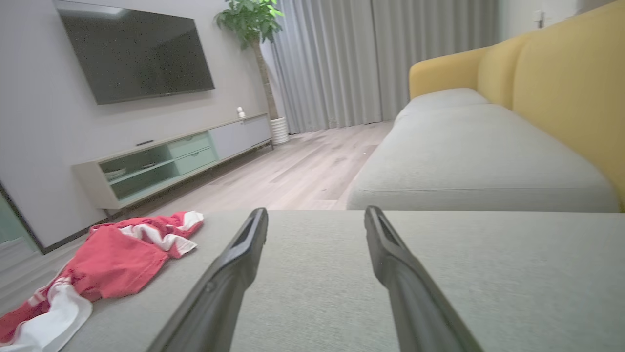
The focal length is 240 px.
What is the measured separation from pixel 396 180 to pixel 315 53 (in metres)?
3.721

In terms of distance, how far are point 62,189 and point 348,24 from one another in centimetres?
368.6

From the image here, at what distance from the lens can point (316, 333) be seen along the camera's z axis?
22.5 centimetres

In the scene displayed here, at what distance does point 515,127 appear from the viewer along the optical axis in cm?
77.9

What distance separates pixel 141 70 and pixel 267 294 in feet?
8.474

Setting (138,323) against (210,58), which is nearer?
(138,323)

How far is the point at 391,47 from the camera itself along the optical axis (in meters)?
3.232

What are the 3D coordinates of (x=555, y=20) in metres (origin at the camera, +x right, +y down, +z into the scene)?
(1.466, -1.051, 1.337)

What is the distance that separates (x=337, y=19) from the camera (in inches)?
131.48

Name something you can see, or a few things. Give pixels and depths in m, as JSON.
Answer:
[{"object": "low TV cabinet", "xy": [171, 161], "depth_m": 2.052}, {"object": "garment", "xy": [108, 259], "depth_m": 0.359}]

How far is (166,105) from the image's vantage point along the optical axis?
92.91 inches

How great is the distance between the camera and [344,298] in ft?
0.835

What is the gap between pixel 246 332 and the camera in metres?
0.245

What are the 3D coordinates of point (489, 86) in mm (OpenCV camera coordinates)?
(1219, -751, 1616)

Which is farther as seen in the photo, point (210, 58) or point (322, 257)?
point (210, 58)

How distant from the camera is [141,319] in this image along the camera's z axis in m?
0.301

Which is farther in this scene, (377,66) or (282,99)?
(282,99)

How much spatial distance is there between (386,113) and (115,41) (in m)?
3.229
